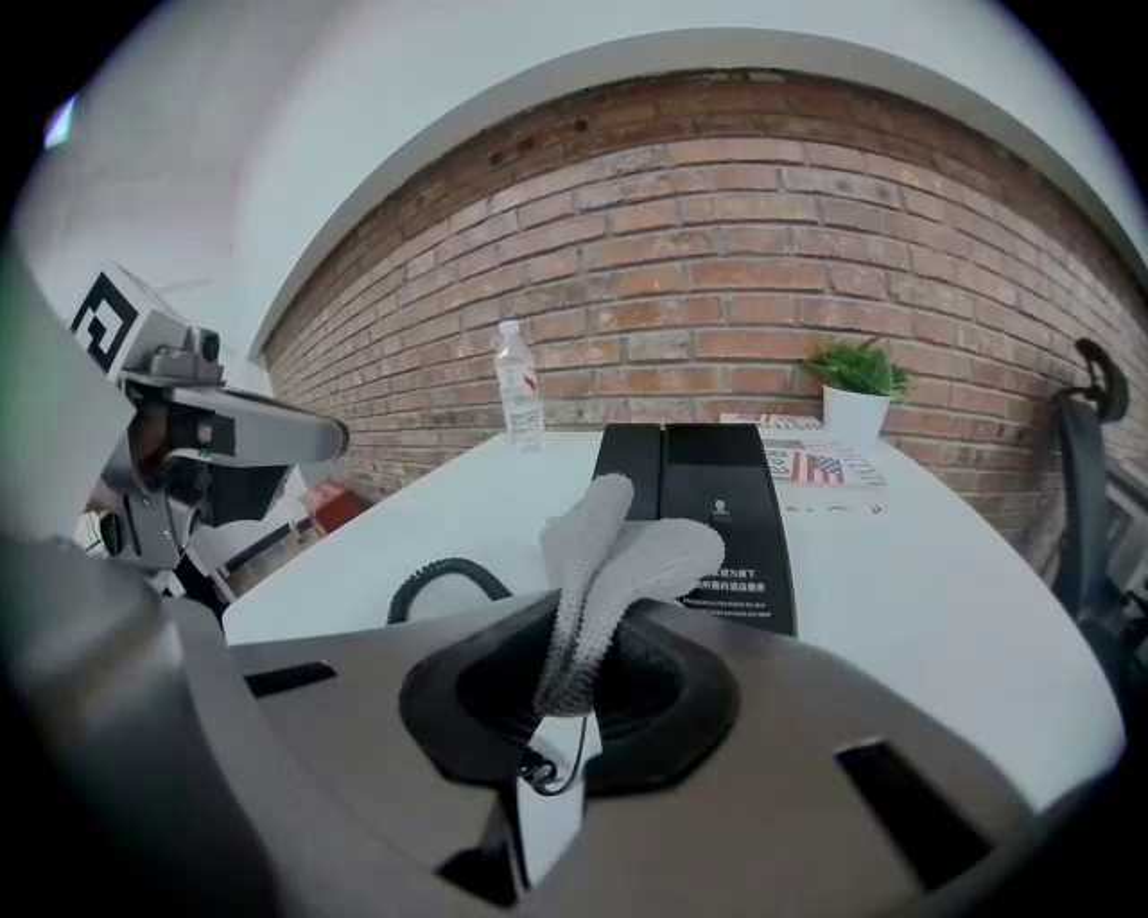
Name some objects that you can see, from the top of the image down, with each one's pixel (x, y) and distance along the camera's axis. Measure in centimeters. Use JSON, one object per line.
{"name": "clear plastic bottle", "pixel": [515, 370], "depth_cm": 42.4}
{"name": "magazine", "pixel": [799, 449], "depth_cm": 28.2}
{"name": "black box", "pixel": [716, 476], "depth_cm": 16.4}

